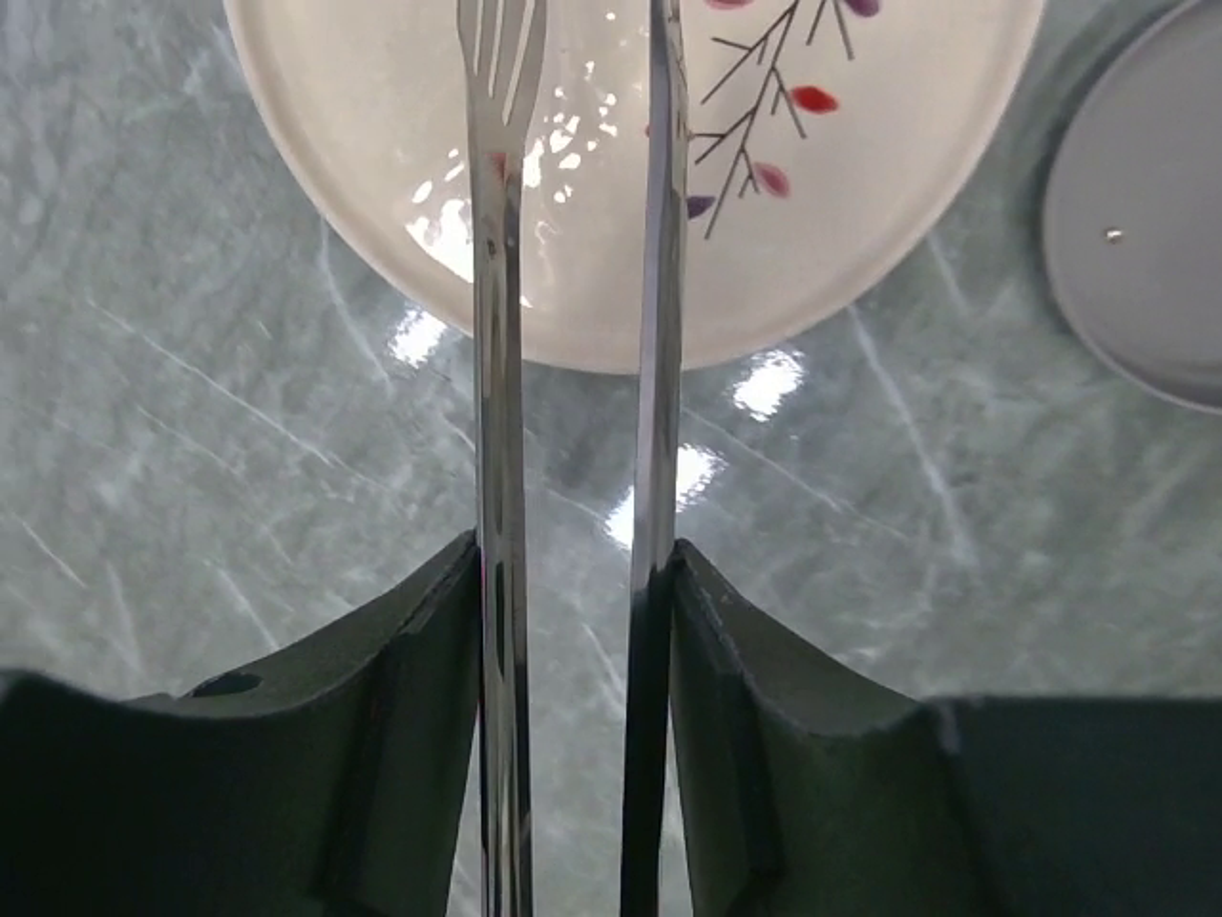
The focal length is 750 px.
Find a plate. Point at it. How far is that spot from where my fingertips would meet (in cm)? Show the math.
Where the fingertips would meet: at (578, 552), depth ~ 14.9 cm
Plate: at (1135, 182), depth ~ 21.4 cm
Ahead = object depth - fingertip depth = 21.4 - 14.9 = 6.5 cm
Right of the fingertips ~ 15.9 cm
Down from the fingertips ~ -9.9 cm
Total distance = sqrt(ahead**2 + right**2 + down**2) = sqrt(6.5**2 + 15.9**2 + (-9.9)**2) = 19.8 cm
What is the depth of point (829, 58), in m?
0.20
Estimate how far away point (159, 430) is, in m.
0.25
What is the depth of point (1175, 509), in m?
0.25
